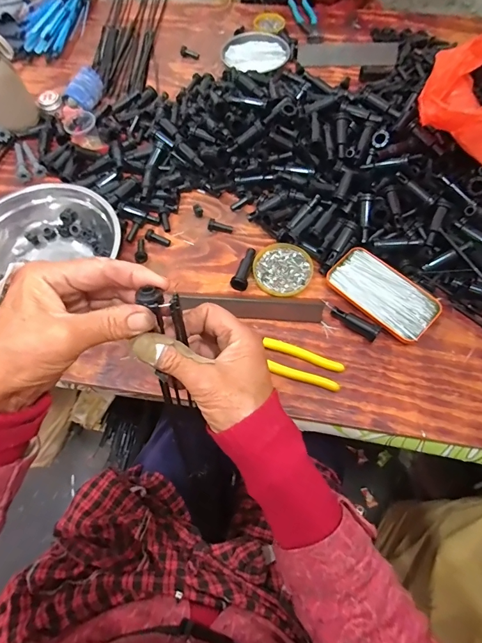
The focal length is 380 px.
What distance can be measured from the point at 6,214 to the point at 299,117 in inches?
18.30

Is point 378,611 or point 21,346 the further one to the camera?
point 378,611

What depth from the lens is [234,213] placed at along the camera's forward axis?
60.0 centimetres

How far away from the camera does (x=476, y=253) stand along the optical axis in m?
0.500

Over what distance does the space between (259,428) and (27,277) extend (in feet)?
0.605

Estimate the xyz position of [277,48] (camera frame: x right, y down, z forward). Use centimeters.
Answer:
(7.4, -56.1, 77.5)

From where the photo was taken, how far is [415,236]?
528 mm

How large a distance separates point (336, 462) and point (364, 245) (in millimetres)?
876

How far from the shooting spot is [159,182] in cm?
61.0

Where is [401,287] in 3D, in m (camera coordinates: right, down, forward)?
(0.217, -0.046, 0.509)

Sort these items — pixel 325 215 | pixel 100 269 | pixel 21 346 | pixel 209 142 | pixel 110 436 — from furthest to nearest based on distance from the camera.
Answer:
pixel 110 436, pixel 209 142, pixel 325 215, pixel 100 269, pixel 21 346

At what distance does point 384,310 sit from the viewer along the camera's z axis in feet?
1.652

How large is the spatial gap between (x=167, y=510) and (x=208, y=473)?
7.6 centimetres

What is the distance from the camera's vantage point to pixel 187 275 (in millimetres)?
554

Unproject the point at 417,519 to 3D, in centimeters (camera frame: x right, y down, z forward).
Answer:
(41.1, 46.3, 88.0)

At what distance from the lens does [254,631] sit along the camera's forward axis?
402 millimetres

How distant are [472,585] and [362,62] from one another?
97.2cm

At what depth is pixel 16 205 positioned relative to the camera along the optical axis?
0.548 meters

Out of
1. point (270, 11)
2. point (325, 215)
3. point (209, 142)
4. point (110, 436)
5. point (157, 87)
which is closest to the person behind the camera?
point (325, 215)

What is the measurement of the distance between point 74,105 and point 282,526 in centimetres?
76.0

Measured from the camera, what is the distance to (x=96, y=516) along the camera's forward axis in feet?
1.490

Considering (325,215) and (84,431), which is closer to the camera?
(325,215)

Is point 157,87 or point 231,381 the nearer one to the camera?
point 231,381
